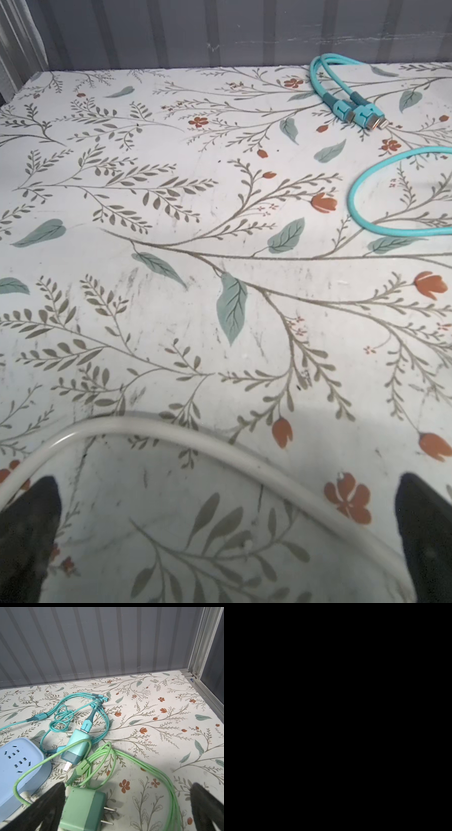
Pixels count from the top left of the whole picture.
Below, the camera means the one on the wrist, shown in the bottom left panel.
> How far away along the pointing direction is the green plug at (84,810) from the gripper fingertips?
about 26 mm
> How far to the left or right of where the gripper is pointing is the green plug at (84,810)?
left by 50 mm
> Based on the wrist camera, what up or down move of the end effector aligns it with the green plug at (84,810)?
down by 72 mm
